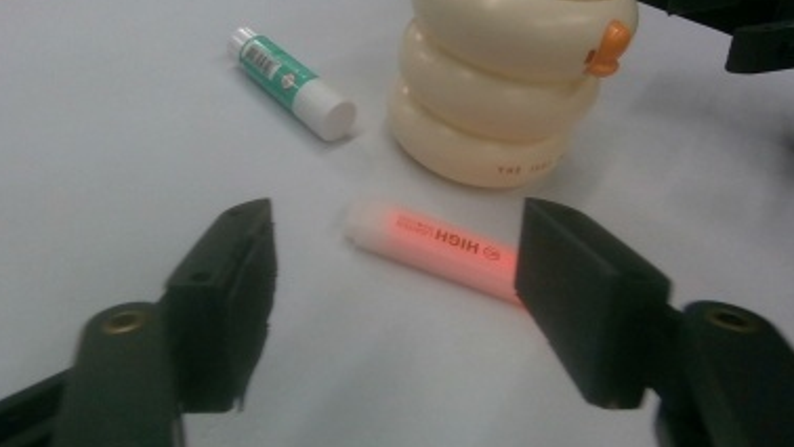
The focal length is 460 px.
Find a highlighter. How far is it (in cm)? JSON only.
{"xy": [433, 246], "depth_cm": 19.4}
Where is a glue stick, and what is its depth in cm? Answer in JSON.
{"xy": [290, 82], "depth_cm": 25.2}
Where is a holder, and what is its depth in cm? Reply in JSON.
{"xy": [511, 68], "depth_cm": 18.8}
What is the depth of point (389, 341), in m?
0.18
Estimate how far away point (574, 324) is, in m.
0.08
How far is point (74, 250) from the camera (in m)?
0.19
